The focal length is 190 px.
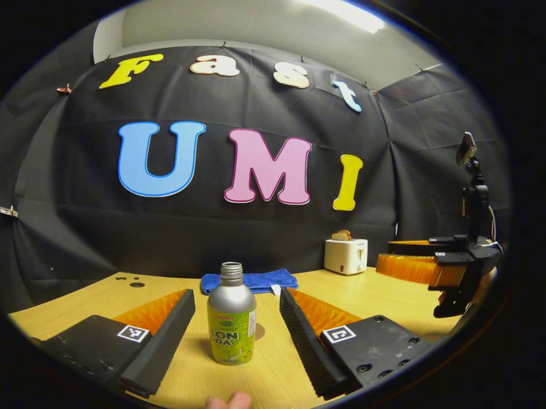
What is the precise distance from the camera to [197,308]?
0.346 meters

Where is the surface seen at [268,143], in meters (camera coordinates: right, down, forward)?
(-0.012, -0.270, 0.684)

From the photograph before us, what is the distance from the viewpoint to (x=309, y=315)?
10.1cm

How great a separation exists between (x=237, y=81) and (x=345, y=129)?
0.604 metres

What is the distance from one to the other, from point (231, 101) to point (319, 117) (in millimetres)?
432

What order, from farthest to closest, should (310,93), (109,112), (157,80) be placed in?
(310,93) → (157,80) → (109,112)

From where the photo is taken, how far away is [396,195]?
100.0 cm

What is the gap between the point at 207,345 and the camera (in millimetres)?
204

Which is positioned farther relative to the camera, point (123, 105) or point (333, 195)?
point (333, 195)

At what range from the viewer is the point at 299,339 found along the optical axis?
0.272ft

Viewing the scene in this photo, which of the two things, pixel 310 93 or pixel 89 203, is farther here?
pixel 310 93

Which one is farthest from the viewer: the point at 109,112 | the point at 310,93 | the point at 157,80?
the point at 310,93

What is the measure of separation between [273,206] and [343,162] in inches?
17.75

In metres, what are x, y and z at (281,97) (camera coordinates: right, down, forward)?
(0.061, -0.555, 0.715)

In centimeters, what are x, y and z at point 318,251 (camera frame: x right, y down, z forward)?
(21.3, 24.3, 80.3)

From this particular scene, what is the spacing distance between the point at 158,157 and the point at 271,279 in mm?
618

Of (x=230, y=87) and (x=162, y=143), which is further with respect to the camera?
(x=230, y=87)

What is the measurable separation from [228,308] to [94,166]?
0.722m

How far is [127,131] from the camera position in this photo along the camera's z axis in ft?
1.501

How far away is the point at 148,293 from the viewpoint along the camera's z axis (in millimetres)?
377

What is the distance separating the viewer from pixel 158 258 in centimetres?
53.1

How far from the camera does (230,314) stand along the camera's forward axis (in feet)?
0.538

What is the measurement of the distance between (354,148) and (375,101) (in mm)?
651
